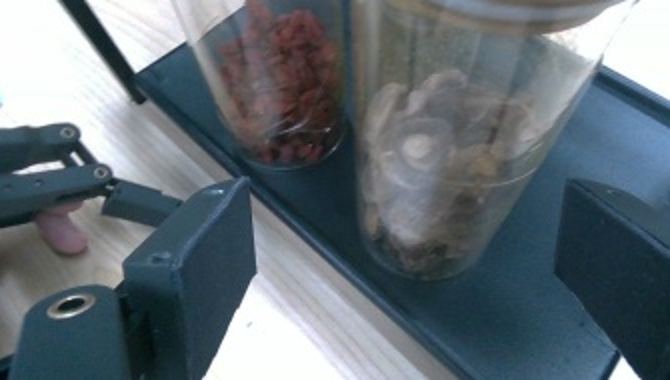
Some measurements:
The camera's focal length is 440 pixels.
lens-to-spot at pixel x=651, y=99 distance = 234 millimeters
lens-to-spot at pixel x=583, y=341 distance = 181 millimeters
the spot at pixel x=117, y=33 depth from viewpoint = 316 millimeters
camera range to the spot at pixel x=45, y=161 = 198 millimeters
